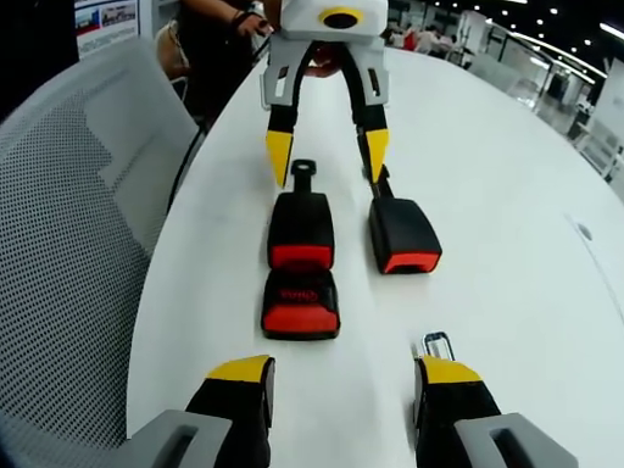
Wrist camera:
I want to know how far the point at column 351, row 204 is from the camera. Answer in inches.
Roughly 10.3 inches
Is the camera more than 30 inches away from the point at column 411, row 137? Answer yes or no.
No
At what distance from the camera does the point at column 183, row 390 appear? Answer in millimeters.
Roughly 140 millimeters
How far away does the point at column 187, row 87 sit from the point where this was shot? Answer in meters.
Roughly 1.470 meters
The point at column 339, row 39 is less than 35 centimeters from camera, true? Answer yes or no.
Yes
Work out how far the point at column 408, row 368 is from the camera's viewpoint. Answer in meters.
Roughly 0.157 meters
